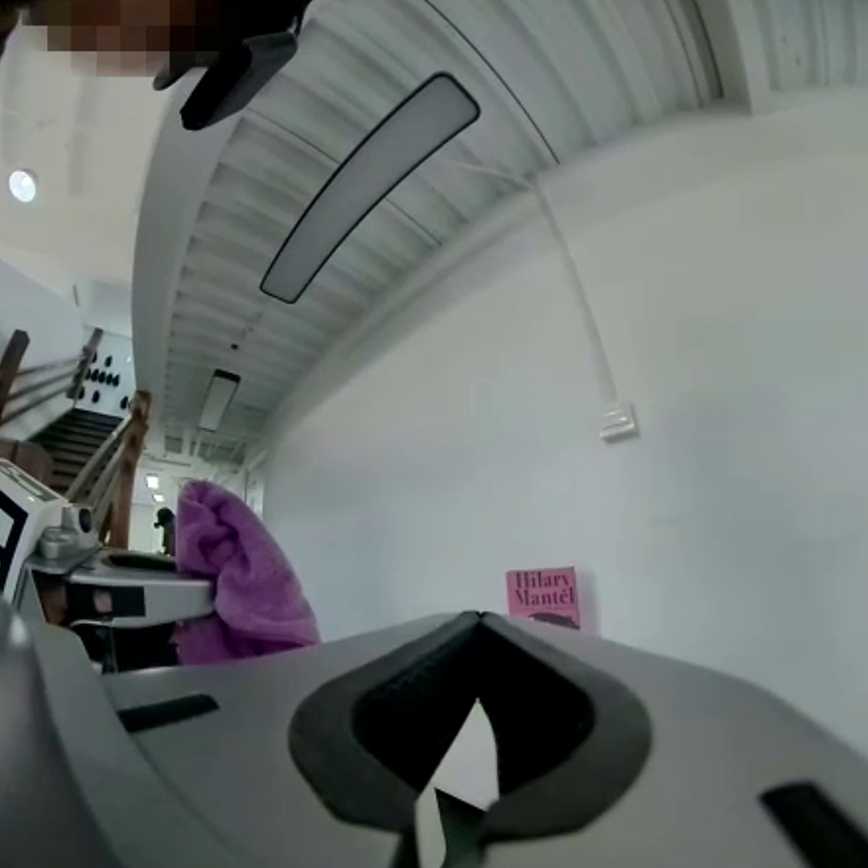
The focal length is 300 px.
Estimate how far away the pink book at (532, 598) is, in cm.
66.9
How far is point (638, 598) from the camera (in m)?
0.610
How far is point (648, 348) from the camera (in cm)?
67.7
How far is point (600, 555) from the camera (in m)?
0.682
